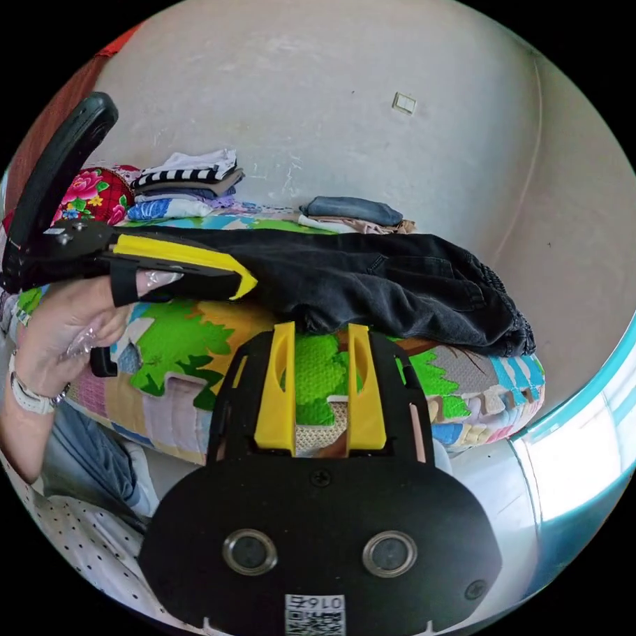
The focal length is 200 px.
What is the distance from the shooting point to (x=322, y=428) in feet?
0.55

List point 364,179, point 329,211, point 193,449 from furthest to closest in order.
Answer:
1. point 364,179
2. point 329,211
3. point 193,449

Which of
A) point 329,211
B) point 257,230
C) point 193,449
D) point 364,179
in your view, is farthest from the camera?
point 364,179

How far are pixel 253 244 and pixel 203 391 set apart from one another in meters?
0.35

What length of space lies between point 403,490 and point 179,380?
0.21 meters

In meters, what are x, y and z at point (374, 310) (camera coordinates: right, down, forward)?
(0.069, -0.010, 0.233)

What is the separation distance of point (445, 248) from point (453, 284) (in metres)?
0.15

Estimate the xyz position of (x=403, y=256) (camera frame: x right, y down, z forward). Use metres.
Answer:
(0.205, -0.148, 0.431)

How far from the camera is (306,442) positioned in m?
0.16

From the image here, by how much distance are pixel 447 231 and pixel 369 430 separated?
151.0 centimetres

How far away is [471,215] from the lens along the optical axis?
3.320ft

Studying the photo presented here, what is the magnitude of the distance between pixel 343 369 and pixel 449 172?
4.542 feet

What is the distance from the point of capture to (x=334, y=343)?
24.0cm

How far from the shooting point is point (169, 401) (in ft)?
0.55

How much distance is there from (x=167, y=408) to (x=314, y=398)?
0.548 ft

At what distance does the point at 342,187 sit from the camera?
0.95m

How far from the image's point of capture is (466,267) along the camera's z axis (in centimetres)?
40.0

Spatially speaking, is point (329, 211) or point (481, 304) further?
point (329, 211)

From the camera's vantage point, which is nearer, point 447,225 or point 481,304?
point 481,304

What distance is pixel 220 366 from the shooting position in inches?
7.51

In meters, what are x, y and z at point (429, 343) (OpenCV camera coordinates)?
(0.168, 0.037, 0.264)

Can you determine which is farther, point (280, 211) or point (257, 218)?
point (280, 211)

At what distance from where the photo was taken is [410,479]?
4.0 centimetres
